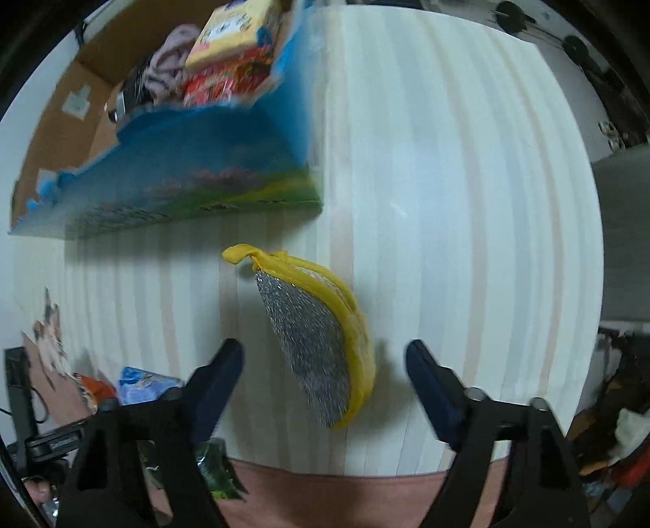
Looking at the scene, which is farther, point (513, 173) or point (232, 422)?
point (232, 422)

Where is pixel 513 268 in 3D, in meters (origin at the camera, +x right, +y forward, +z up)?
(0.142, 0.149, 0.006)

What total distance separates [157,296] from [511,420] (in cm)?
24.6

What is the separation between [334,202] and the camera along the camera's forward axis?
0.164 metres

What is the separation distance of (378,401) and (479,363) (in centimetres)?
8.2

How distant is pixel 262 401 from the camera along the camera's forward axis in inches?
6.84

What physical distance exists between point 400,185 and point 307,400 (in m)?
0.168

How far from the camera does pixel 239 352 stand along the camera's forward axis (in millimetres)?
101

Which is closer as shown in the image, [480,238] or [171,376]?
[480,238]

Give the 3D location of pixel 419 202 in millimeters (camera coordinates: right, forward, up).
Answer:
(65, 157, 50)

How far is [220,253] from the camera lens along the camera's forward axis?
175 mm

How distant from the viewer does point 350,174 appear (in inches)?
6.39

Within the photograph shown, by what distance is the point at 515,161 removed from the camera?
14.4cm

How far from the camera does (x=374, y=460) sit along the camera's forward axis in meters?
0.165

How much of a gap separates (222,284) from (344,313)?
3.74 inches

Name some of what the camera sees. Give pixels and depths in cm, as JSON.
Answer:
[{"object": "single yellow scrubber", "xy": [321, 341], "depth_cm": 14.2}, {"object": "striped cloth", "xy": [447, 183], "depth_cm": 15.4}]

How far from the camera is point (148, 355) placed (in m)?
0.188
